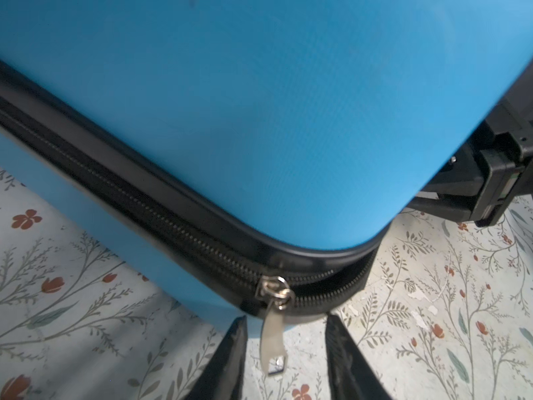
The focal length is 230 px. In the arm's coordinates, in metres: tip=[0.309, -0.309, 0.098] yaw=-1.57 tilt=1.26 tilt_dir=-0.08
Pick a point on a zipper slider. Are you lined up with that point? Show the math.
Zipper slider: pixel (274, 292)
Going straight down, the gripper lands at: (283, 330)
Offset right in the picture ≈ -0.010 m
Offset up in the picture ≈ 0.003 m
Picture right, in the arm's axes = (cos(yaw), sin(yaw)) = (cos(-1.57), sin(-1.57)) = (0.001, -1.000)
Picture up, in the arm's axes = (-sin(yaw), cos(yaw)) = (1.000, 0.001)
Move = offset right × picture right + offset up × picture up = -0.010 × (0.001, -1.000) + 0.003 × (1.000, 0.001) = (0.003, 0.010) m
New position = tip + move = (0.309, -0.309) + (0.003, 0.010) = (0.312, -0.299) m
Length of the move = √(0.003² + 0.010²) = 0.010 m
Lined up (within 0.02 m)? 0.010 < 0.02, so yes
